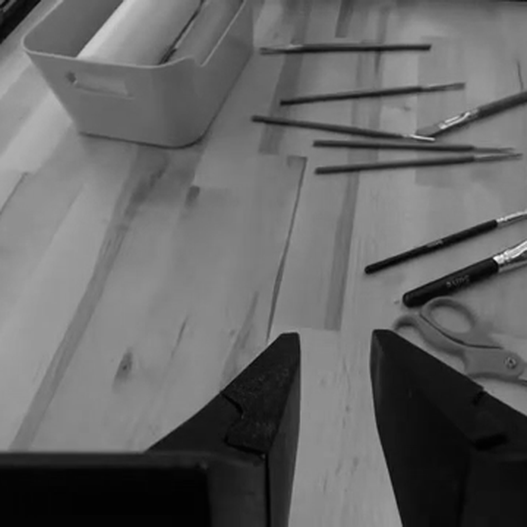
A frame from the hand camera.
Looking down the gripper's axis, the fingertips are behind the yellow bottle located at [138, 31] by 32.2 centimeters.
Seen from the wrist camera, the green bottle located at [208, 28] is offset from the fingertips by 8.6 centimeters left.
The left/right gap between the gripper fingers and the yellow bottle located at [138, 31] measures 13.5 centimeters left.
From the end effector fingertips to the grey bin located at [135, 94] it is 31.9 centimeters.
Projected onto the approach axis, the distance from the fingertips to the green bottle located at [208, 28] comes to 36.7 centimeters.
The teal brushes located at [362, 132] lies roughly 32.9 centimeters from the fingertips.
